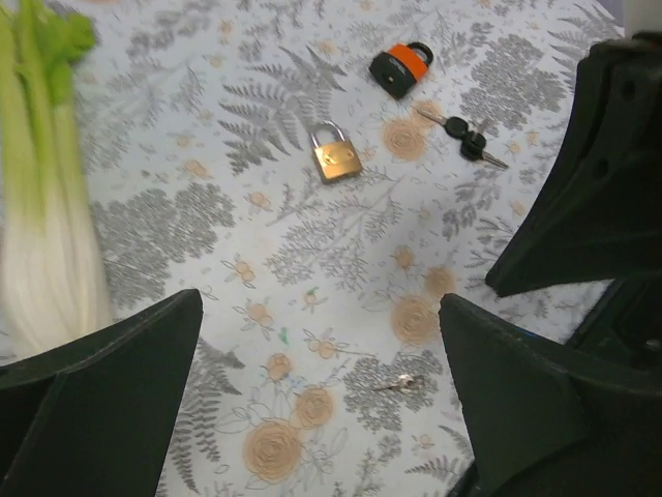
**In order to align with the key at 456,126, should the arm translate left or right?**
right

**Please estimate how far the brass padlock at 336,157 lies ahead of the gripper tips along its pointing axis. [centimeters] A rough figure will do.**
21 cm

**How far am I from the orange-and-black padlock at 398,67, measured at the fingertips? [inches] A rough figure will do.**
12 in

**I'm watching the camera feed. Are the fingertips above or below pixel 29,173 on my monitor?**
below

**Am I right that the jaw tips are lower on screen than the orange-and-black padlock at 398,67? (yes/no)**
yes

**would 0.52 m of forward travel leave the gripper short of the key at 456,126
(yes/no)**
no

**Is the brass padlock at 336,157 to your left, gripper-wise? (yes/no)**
no

